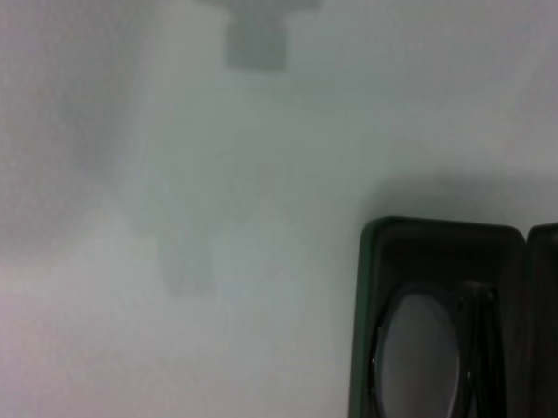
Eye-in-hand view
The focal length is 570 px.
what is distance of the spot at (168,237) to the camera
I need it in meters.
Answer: 0.229 m
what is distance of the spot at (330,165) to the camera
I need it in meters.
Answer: 0.243 m
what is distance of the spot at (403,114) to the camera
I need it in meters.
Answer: 0.250 m
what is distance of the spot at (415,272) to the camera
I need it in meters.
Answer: 0.236 m
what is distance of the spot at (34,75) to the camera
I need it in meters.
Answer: 0.221 m
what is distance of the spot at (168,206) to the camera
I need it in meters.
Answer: 0.229 m
